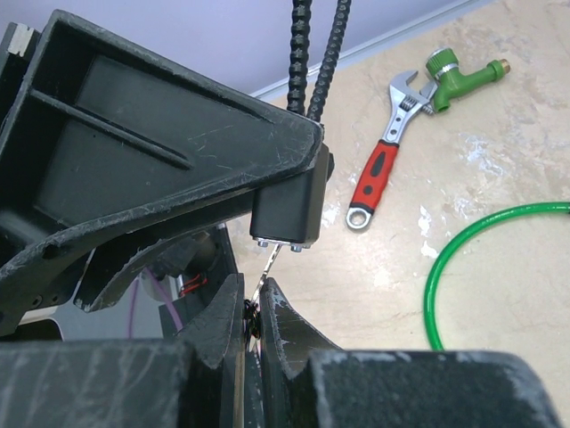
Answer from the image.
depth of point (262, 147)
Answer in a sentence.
From where the picture was taken, point (262, 147) is about 0.105m away.
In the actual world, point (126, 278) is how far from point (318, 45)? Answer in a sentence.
In the real scene, point (126, 278) and point (318, 45) are separated by 0.599m, point to point.
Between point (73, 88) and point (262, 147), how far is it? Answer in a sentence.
The 3D distance between point (262, 147) and point (73, 88) comes to 0.061m.
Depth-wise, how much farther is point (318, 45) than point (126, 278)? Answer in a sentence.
In this image, point (318, 45) is behind point (126, 278) by roughly 0.497m.
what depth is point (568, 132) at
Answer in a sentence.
The range from the camera to point (568, 132) is 0.505m.
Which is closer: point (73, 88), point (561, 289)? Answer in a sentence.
Between point (73, 88) and point (561, 289), the one more in the foreground is point (73, 88).
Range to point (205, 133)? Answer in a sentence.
The estimated depth of point (205, 133) from the camera is 0.108m.
